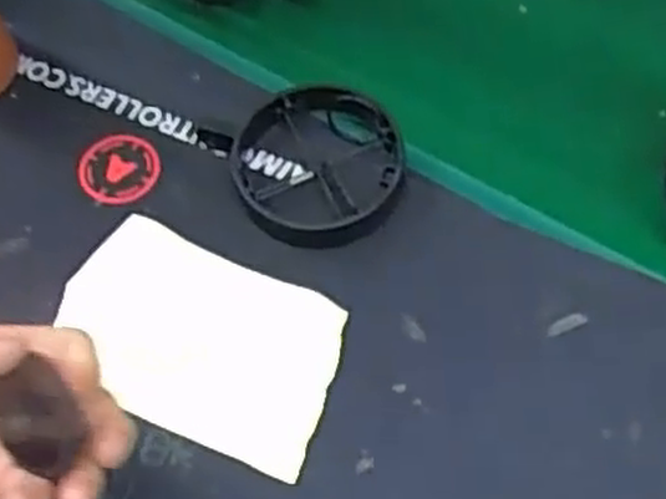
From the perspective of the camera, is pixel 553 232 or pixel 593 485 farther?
pixel 553 232

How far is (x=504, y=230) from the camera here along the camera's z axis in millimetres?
584

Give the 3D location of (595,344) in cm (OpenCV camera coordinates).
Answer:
(14.9, 5.4, 54.6)

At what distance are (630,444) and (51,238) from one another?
354 millimetres

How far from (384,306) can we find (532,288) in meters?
0.09

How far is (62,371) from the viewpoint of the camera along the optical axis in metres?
0.41

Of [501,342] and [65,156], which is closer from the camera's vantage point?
[501,342]

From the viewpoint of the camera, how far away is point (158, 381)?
1.767ft

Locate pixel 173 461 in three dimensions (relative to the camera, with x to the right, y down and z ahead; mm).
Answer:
(-84, 112, 515)

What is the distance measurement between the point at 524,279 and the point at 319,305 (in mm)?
121

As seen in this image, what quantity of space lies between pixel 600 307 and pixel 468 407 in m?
0.10

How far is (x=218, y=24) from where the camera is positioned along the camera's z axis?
28.05 inches

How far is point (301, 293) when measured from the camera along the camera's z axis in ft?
1.84

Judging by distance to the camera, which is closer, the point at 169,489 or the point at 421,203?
the point at 169,489

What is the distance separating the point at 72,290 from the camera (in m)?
0.57

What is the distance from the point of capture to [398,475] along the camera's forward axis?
0.51 metres

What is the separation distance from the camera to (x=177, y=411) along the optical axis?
0.53 metres

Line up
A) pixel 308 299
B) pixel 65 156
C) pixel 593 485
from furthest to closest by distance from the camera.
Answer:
pixel 65 156 > pixel 308 299 > pixel 593 485

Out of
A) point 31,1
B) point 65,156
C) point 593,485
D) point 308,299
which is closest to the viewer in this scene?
point 593,485

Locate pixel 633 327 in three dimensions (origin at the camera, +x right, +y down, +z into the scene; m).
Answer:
(0.171, 0.045, 0.549)

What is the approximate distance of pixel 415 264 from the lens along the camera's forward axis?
573 millimetres

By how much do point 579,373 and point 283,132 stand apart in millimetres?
237

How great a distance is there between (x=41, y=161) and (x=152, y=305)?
128 millimetres
